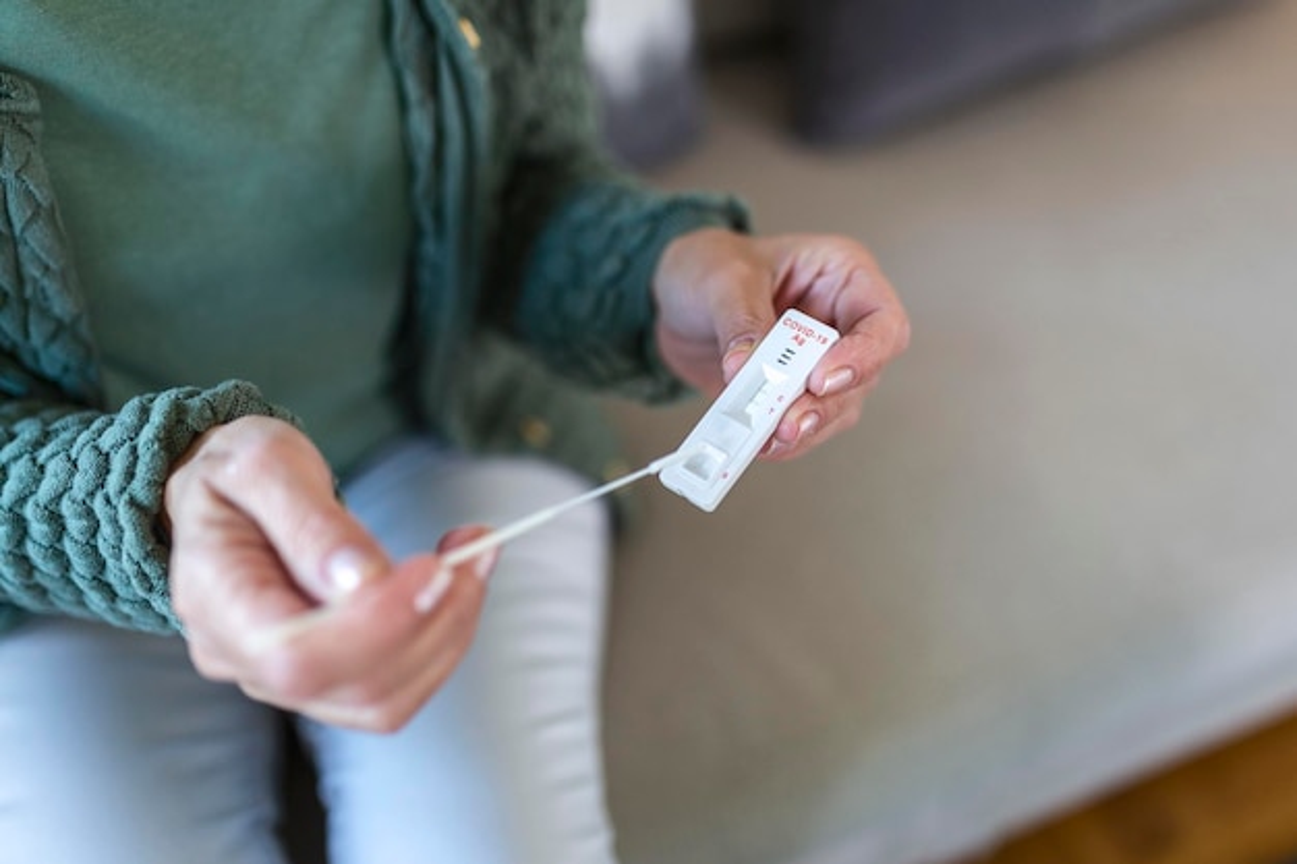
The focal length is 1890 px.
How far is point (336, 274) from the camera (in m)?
0.716
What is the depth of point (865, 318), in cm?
61.2
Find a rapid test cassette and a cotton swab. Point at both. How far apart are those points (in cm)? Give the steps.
Rapid test cassette: pixel (748, 411), depth ~ 57.9 cm
Cotton swab: pixel (554, 512), depth ~ 52.9 cm
Difference in the image plane ~ 6.4 cm
Depth difference = 57.9 - 52.9 = 5.0 cm
Total distance = sqrt(difference in the image plane**2 + depth difference**2) = sqrt(6.4**2 + 5.0**2) = 8.1 cm
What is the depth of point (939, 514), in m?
0.846
